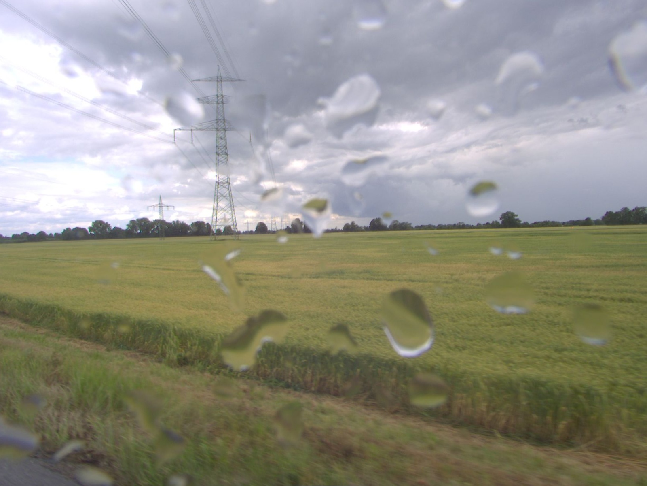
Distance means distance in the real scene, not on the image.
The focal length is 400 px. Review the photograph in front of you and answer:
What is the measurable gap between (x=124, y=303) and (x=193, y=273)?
12547 millimetres

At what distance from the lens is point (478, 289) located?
51.0ft

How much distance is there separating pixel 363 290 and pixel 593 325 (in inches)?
323

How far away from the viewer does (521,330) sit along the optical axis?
346 inches

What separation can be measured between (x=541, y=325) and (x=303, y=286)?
32.7 ft

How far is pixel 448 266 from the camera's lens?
26.9 m

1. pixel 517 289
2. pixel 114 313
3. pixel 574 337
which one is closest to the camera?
pixel 574 337

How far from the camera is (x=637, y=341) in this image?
7.86 metres

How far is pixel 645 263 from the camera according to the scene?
25.3m

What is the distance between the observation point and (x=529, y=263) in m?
27.0

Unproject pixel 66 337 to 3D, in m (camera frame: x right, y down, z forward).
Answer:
(-6.78, 2.39, 10.38)

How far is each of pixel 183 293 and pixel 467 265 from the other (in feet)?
63.2

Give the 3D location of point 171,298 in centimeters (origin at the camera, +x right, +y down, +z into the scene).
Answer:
(-550, 193, 1431)

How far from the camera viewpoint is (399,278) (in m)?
19.4

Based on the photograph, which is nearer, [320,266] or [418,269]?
[418,269]

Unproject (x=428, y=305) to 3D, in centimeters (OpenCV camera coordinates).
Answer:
(318, 182, 1207)

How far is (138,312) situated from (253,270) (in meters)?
15.0

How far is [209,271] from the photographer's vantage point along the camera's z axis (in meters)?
26.5

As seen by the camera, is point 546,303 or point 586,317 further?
point 546,303

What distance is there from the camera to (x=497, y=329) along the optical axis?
29.3ft

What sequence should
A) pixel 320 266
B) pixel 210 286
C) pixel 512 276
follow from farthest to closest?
pixel 320 266, pixel 512 276, pixel 210 286

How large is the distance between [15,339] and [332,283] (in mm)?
13098

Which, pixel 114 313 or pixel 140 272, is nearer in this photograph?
pixel 114 313
